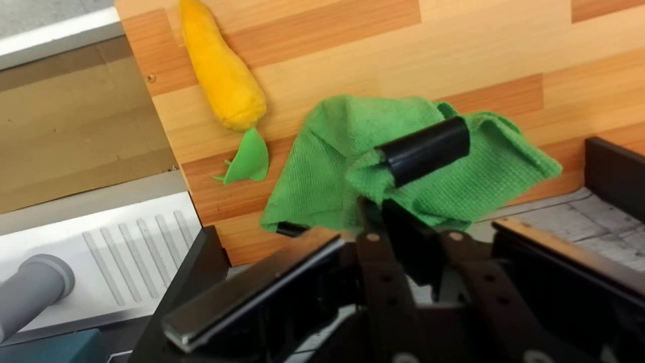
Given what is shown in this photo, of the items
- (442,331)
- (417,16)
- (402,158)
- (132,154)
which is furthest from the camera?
(132,154)

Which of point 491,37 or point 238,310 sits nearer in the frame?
point 238,310

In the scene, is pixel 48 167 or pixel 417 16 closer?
pixel 417 16

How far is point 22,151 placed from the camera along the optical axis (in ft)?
1.337

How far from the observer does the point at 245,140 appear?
11.03 inches

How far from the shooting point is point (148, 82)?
0.970ft

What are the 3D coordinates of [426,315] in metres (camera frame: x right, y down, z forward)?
(0.026, 0.033, 0.091)

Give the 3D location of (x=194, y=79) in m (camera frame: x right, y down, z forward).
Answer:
(-0.101, -0.081, 0.293)

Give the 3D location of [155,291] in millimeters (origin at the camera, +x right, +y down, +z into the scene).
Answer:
(-163, 107, 363)

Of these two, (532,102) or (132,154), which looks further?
(132,154)

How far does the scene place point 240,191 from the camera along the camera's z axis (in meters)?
0.322

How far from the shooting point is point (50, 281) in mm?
342

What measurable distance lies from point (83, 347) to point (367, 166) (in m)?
0.317

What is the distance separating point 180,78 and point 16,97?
225mm

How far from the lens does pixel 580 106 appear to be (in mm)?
293

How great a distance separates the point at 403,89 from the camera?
29.1 centimetres

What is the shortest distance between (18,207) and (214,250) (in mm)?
282

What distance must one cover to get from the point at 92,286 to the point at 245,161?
0.712ft

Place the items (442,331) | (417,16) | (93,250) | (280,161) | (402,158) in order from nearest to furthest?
(442,331) < (402,158) < (417,16) < (280,161) < (93,250)

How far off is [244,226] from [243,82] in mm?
131

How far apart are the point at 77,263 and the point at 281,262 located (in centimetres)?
33.6

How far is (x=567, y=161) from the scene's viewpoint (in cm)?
30.5

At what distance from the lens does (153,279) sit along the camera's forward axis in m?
0.359
